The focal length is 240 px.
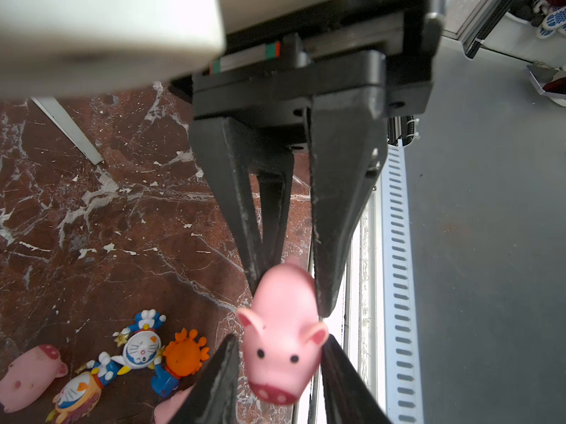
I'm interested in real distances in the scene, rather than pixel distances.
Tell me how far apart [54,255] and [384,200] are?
39.5cm

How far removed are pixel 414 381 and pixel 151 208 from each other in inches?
13.39

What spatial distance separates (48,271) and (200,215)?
6.10 inches

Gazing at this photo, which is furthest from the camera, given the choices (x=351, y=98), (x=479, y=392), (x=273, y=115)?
(x=479, y=392)

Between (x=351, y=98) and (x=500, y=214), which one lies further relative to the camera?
(x=500, y=214)

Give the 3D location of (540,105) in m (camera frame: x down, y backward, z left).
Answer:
(-0.203, -0.490, -0.524)

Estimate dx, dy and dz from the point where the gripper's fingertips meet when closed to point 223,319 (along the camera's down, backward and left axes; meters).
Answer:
(0.054, -0.152, 0.060)

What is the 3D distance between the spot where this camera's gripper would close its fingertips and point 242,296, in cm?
17.3

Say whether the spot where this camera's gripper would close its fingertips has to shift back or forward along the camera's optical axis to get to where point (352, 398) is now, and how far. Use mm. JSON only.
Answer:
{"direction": "back", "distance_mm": 32}

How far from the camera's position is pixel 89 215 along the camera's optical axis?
26.4 cm

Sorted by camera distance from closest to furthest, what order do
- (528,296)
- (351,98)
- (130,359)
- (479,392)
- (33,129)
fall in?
(351,98) < (130,359) < (479,392) < (33,129) < (528,296)

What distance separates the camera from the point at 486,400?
0.845ft

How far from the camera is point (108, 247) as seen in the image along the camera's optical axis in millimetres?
254

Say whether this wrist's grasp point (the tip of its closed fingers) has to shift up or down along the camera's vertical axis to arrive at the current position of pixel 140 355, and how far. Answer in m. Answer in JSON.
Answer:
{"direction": "down", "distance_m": 0.064}

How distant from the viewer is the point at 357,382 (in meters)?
0.07

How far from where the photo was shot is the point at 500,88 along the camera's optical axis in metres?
0.49

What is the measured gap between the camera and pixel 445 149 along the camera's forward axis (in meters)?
0.40

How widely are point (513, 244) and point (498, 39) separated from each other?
1.510 ft

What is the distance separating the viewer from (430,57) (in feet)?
0.25

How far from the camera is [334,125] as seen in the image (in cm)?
7.2

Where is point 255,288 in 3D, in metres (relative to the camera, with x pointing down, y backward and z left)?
(0.032, -0.106, 0.012)

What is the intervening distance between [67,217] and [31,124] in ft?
0.46

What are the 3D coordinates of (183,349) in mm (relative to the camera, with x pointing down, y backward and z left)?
(114, -209, 88)

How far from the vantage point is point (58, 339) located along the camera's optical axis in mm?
218

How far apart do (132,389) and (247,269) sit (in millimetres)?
205

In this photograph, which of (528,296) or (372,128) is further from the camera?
(528,296)

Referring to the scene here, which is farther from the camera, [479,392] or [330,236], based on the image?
[479,392]
